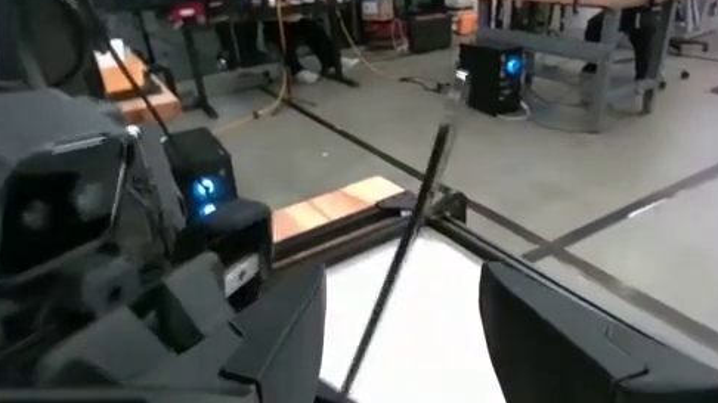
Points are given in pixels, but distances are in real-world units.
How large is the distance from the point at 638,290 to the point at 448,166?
4.509 ft

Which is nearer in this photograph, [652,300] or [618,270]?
[652,300]

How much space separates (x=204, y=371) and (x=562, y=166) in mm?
2970

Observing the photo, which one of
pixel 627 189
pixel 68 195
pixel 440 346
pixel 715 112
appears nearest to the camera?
pixel 68 195

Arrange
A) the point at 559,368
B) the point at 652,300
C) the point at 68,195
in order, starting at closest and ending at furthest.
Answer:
the point at 559,368, the point at 68,195, the point at 652,300

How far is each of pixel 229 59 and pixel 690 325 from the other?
14.342 ft

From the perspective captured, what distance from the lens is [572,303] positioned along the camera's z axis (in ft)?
0.28

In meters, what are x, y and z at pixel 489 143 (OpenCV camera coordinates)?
(0.861, -0.379, 3.165)

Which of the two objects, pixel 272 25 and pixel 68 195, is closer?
pixel 68 195

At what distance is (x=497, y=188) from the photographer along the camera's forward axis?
2613 mm

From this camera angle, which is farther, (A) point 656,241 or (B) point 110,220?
(A) point 656,241

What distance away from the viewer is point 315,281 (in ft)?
0.31

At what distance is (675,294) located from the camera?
173.1 centimetres

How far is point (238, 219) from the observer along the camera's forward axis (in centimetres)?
21.0

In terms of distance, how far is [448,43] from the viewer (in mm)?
5619

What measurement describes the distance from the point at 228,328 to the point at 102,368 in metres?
0.07

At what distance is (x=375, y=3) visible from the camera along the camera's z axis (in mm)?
5214

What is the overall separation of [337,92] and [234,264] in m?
4.49

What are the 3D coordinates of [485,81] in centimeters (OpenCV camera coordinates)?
(94.9, -89.8, 361.1)

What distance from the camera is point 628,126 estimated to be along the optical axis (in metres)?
3.18

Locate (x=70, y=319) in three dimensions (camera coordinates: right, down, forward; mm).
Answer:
(-91, 37, 152)

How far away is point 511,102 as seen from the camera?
360.2cm

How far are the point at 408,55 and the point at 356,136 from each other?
97.84 inches
